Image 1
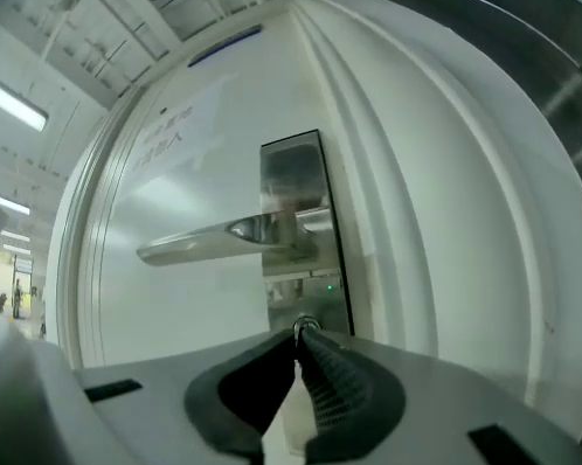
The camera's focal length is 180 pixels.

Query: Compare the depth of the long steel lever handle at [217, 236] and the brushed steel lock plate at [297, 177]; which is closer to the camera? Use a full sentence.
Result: Looking at the long steel lever handle at [217, 236] and the brushed steel lock plate at [297, 177], the camera sits closer to the long steel lever handle.
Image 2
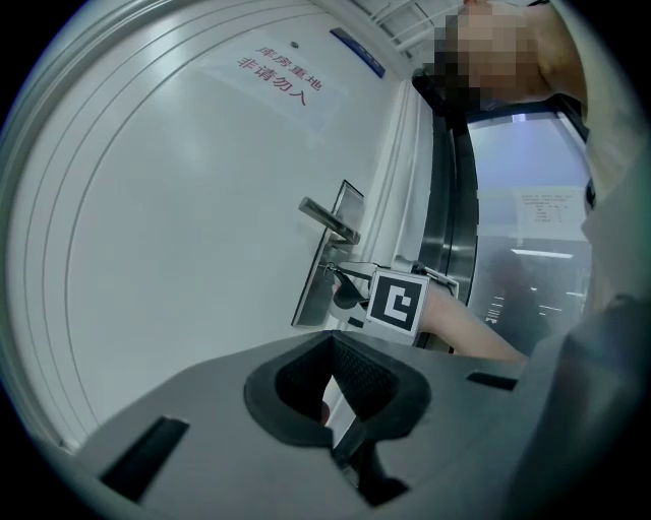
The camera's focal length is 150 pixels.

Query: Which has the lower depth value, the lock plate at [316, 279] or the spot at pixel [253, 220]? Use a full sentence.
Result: Of the lock plate at [316, 279] and the spot at pixel [253, 220], the lower depth value goes to the spot at pixel [253, 220].
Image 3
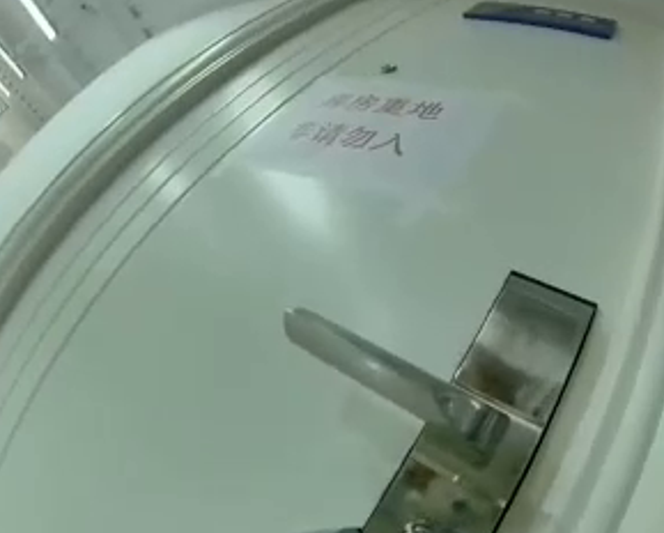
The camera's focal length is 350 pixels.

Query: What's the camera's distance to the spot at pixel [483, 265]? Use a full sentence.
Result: From the lens, the spot at pixel [483, 265] is about 25.2 centimeters away.
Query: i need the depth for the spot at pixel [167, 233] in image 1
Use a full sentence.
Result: Along the camera's viewing axis, the spot at pixel [167, 233] in image 1 is 21.7 centimeters out.
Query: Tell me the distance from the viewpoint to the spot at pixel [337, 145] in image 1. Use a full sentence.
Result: The z-distance from the camera to the spot at pixel [337, 145] in image 1 is 16.5 centimeters.
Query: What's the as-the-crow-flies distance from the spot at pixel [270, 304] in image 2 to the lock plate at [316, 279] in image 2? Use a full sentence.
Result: The distance from the spot at pixel [270, 304] in image 2 to the lock plate at [316, 279] in image 2 is 10.1 centimeters.
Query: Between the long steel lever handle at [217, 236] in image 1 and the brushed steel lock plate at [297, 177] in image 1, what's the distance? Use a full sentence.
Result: The actual distance between the long steel lever handle at [217, 236] in image 1 and the brushed steel lock plate at [297, 177] in image 1 is close to 10.0 centimeters.
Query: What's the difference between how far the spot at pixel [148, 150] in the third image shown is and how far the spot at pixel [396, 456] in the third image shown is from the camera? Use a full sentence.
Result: From the camera, the spot at pixel [148, 150] in the third image shown is more distant than the spot at pixel [396, 456] in the third image shown by 44.1 centimeters.
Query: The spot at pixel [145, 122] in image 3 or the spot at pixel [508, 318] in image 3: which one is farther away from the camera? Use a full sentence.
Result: In terms of distance to the camera, between the spot at pixel [145, 122] in image 3 and the spot at pixel [508, 318] in image 3 the larger belongs to the spot at pixel [145, 122] in image 3.
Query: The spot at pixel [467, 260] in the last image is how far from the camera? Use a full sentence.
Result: From the lens, the spot at pixel [467, 260] in the last image is about 26.0 centimeters away.
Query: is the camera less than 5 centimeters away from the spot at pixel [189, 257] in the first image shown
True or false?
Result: false
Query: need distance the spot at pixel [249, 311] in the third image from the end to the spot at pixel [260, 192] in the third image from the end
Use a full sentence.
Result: As the crow flies, the spot at pixel [249, 311] in the third image from the end to the spot at pixel [260, 192] in the third image from the end is 11.7 centimeters.
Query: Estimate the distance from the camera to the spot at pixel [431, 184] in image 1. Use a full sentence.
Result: Along the camera's viewing axis, the spot at pixel [431, 184] in image 1 is 9.3 centimeters out.
